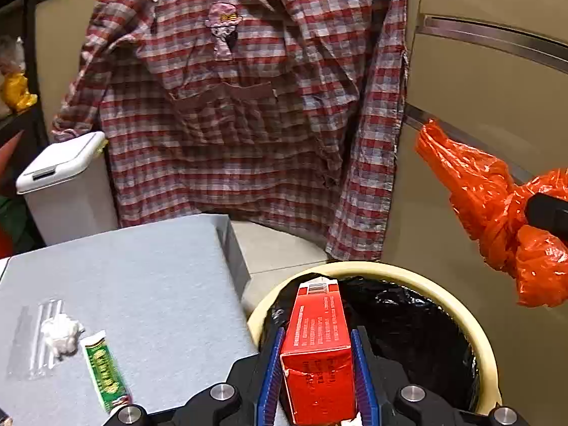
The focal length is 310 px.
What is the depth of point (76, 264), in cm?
30.4
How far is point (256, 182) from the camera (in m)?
0.820
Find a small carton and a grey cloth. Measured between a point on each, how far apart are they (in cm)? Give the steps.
Small carton: at (317, 352), depth ≈ 10.4 cm
Grey cloth: at (157, 286), depth ≈ 30.1 cm
Gap across the image ≈ 17.4 cm
Depth gap = 30.1 - 10.4 = 19.7 cm
Distance = √(gap across the image² + depth gap²) = √(17.4² + 19.7²) = 26.3 cm
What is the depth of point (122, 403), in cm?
19.0
